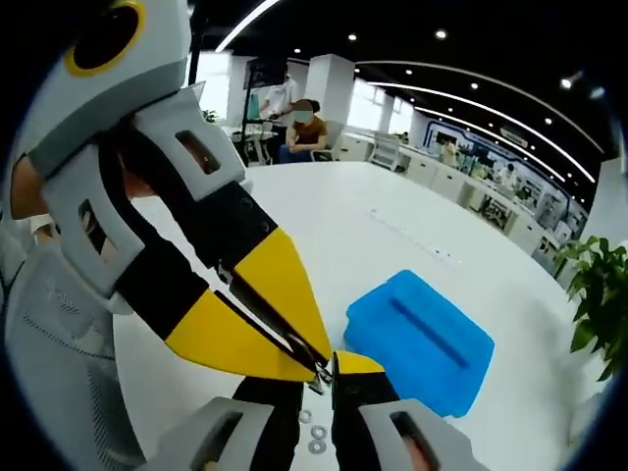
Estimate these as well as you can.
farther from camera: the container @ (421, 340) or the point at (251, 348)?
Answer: The container @ (421, 340).
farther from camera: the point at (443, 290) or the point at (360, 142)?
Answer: The point at (360, 142).
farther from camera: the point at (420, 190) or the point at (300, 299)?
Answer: The point at (420, 190).
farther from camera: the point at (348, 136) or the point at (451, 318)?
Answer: The point at (348, 136).
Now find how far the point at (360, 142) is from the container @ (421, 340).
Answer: 336.4 centimetres.
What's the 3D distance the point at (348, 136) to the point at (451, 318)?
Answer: 356.6 centimetres.
